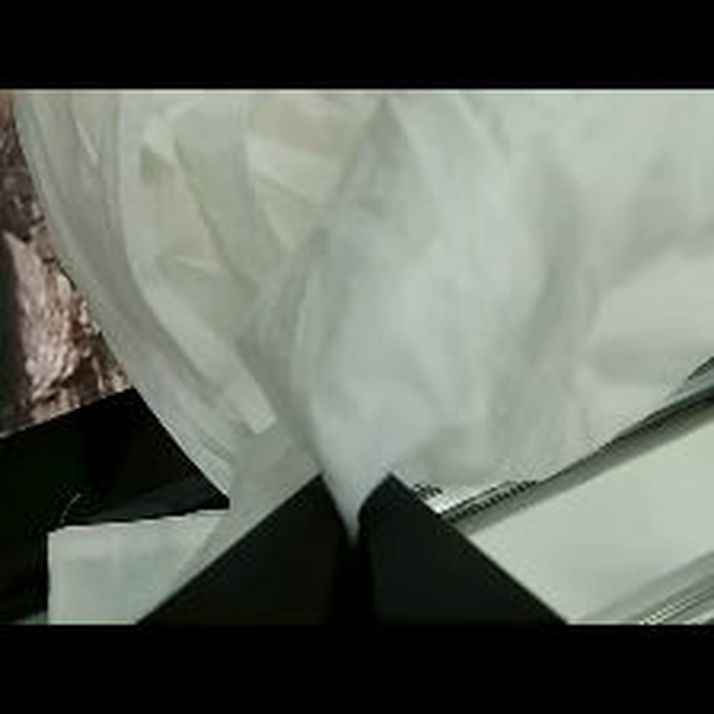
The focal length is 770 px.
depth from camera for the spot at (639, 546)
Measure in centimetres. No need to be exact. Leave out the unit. 33
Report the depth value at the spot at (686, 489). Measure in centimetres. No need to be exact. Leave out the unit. 33
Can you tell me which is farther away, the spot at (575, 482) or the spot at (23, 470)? spot at (575, 482)
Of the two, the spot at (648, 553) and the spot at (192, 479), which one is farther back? spot at (648, 553)
